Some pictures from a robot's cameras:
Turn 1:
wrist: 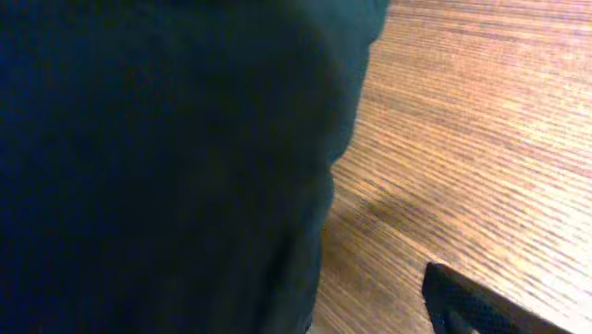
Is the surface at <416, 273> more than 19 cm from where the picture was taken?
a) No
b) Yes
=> a
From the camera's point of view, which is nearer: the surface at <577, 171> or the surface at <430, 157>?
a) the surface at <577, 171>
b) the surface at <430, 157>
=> a
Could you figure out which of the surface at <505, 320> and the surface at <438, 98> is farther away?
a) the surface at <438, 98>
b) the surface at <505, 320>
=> a
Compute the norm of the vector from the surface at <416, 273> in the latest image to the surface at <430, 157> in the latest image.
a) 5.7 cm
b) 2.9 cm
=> a
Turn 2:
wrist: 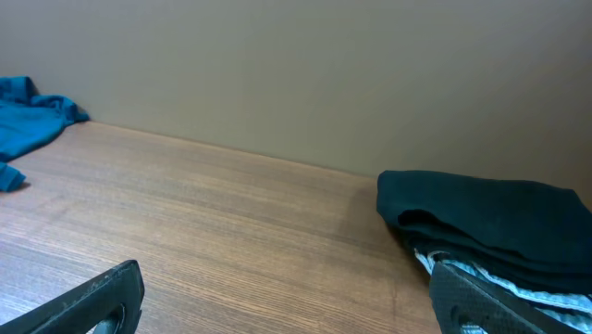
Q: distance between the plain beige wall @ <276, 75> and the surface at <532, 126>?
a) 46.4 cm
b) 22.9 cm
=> a
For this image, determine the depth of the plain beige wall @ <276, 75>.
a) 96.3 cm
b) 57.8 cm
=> b
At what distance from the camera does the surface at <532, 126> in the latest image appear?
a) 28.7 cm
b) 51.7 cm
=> b
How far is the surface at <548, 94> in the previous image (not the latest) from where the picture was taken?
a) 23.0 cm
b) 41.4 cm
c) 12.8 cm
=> c
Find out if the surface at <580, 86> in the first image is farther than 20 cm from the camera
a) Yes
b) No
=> b
